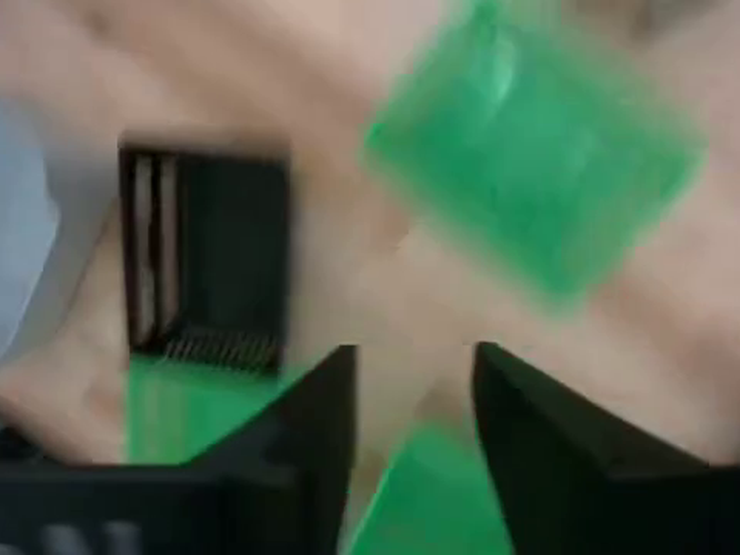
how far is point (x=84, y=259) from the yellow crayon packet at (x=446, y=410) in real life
Not in view
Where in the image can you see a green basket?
(x=534, y=162)
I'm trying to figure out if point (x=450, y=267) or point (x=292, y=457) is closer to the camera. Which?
Point (x=292, y=457)
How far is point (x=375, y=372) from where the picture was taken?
Approximately 375 millimetres
